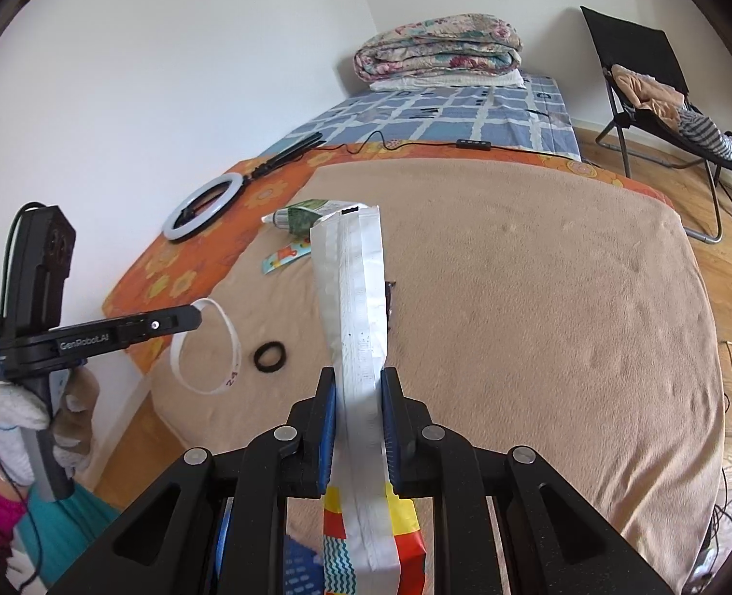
1. Camera-to-surface at (174, 236) range, in cm?
58 centimetres
2. how far away is the surface at (330, 112) from the surface at (188, 403)
Answer in cm.
120 centimetres
3. Distance of the surface at (188, 403) from the lens, in cm?
28 centimetres
4. How far is the surface at (513, 224) from me, looking through this camera, in cm?
32 centimetres
5. i need the depth for the surface at (304, 98)
Answer in cm.
102 centimetres
